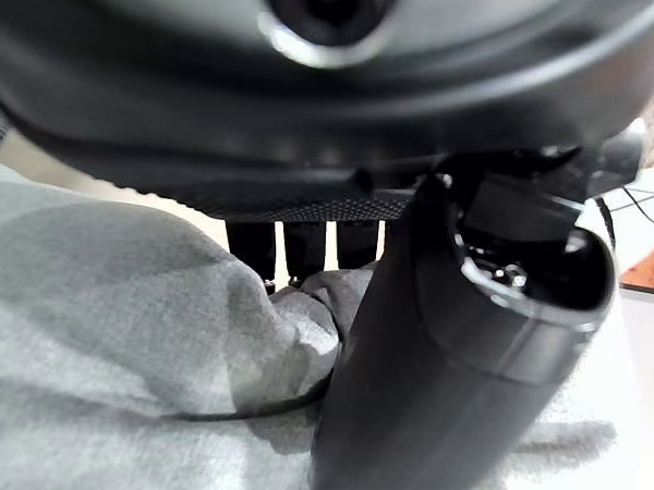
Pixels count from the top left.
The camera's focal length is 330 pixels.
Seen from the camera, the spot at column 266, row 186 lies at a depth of 2.9 inches.
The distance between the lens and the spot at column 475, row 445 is 2.7 inches.
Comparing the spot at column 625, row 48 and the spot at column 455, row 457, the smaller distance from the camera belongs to the spot at column 625, row 48.
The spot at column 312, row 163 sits 2.5 inches from the camera.
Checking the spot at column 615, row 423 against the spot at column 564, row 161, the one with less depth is the spot at column 564, row 161.
